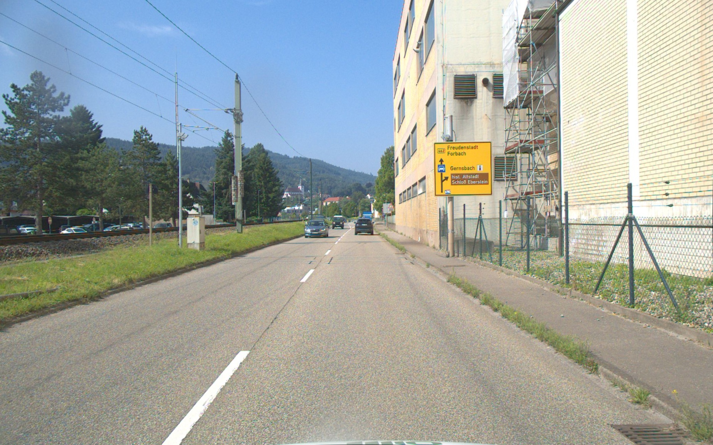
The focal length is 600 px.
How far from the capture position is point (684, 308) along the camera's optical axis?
7.78 metres

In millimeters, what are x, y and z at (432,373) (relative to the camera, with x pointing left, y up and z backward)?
(-731, -1546, -6267)

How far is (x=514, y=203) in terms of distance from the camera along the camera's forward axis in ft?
92.2

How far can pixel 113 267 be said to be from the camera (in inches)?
637

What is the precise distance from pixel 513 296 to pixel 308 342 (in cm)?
520

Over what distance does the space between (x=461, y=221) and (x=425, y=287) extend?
14.5 m

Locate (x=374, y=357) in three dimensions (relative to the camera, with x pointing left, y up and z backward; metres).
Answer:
(-0.14, -1.53, -6.92)

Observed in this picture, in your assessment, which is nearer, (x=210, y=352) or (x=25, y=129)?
(x=210, y=352)

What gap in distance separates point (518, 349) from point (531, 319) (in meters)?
1.44

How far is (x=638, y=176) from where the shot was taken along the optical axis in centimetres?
1307

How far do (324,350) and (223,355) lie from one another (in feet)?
3.96

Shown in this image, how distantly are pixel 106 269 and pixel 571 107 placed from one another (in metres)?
13.5

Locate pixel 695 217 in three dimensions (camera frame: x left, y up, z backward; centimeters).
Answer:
(-601, 3, -1081)

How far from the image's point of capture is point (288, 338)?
318 inches

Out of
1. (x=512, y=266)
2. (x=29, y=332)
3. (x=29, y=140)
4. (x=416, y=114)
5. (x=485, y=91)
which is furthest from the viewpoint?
(x=29, y=140)

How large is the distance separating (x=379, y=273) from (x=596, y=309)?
862 centimetres

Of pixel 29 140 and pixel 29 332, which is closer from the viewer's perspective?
pixel 29 332

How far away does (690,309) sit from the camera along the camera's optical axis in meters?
8.54

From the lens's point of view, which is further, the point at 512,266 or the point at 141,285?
the point at 512,266

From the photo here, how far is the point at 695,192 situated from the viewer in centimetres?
1084

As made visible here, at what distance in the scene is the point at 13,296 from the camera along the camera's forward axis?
1076cm

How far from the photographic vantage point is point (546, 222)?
28345 mm

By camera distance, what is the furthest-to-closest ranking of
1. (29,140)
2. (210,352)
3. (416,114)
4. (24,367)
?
(29,140)
(416,114)
(210,352)
(24,367)
